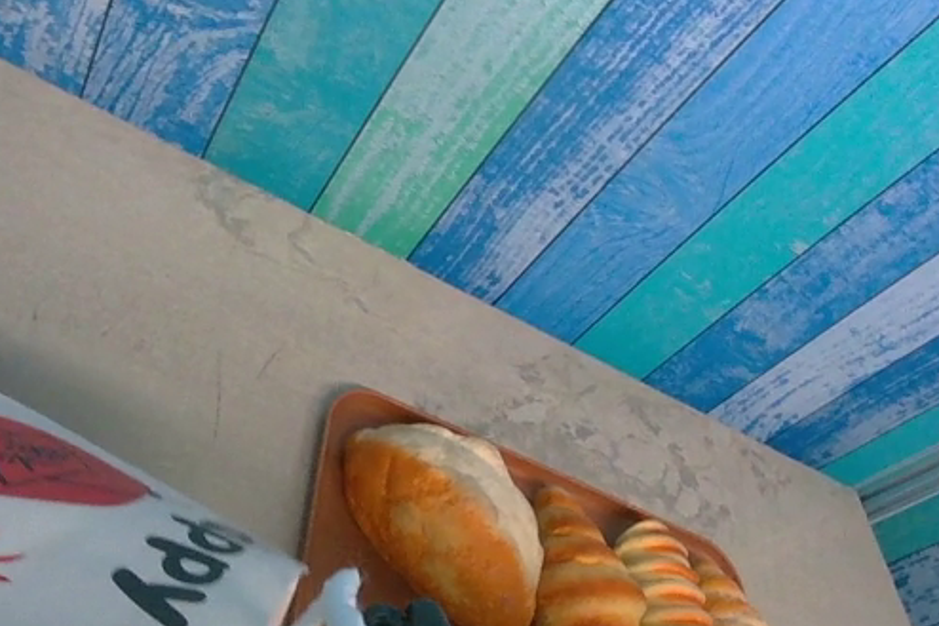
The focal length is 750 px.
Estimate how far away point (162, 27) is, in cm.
50.9
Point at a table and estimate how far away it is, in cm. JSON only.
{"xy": [71, 271], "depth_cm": 43.7}
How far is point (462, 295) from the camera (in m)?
0.640
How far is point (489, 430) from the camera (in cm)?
56.1
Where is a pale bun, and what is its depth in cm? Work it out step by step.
Location: (441, 528)
Edges: (368, 429), (535, 606)
Apparent size = √((535 − 368)² + (606 − 429)²) = 243 px
Real size ≈ 14.4 cm
Distance = focal length × real size / apparent size = 750 × 14.4 / 243 = 44.4 cm
